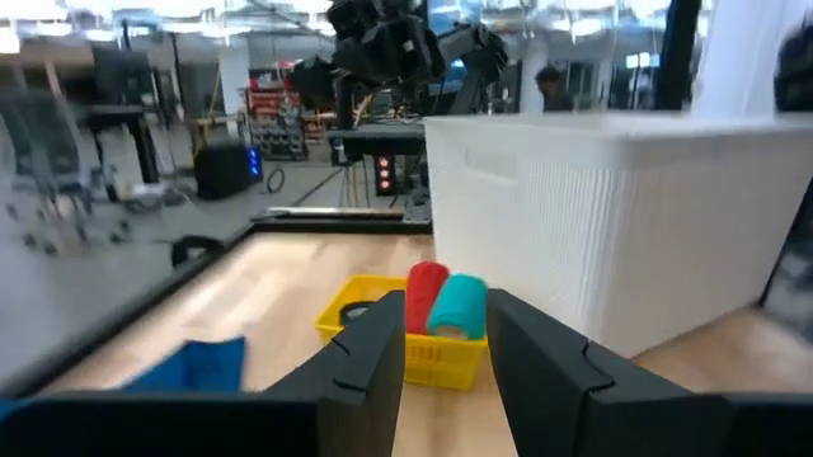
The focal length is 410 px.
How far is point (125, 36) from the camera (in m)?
4.237
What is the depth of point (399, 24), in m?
0.452
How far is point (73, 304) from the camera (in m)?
2.236
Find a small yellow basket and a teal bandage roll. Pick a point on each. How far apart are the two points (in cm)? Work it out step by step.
Small yellow basket: pixel (441, 359), depth ~ 34.7 cm
Teal bandage roll: pixel (455, 321), depth ~ 33.5 cm
Gap in the image plane ~ 3.6 cm
Depth gap = 34.7 - 33.5 = 1.2 cm
Straight-line distance = sqrt(gap in the image plane**2 + depth gap**2) = sqrt(3.6**2 + 1.2**2) = 3.8 cm
